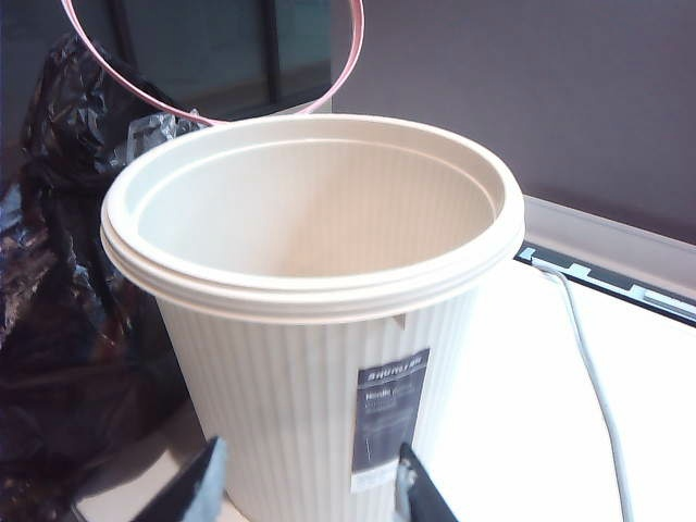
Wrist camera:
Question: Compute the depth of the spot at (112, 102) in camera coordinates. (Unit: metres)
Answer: Roughly 0.442 metres.

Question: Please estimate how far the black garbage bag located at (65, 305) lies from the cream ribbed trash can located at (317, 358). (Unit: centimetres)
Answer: Roughly 21.6 centimetres.

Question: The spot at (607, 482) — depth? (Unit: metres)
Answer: Roughly 0.408 metres.

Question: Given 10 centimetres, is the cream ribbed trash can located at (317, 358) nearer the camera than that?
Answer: No.

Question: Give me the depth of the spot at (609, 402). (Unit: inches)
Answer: Roughly 18.7 inches.

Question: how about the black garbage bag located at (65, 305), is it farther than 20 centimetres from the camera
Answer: Yes.

